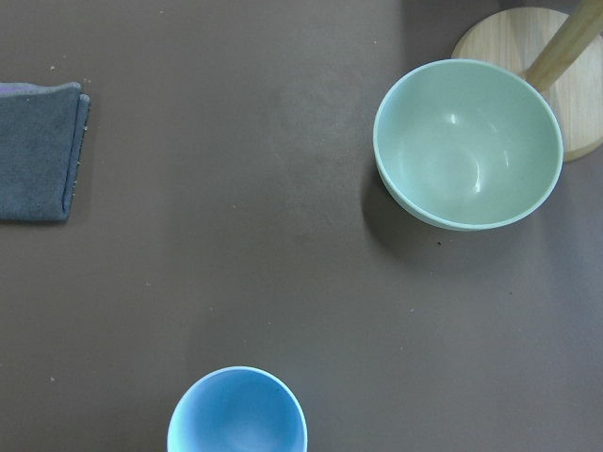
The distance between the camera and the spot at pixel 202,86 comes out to 39.6 centimeters.
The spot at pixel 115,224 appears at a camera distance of 36.2 centimeters.
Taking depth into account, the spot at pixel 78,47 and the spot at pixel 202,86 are 12.8 centimeters apart.
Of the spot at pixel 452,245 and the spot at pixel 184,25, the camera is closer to the spot at pixel 452,245.
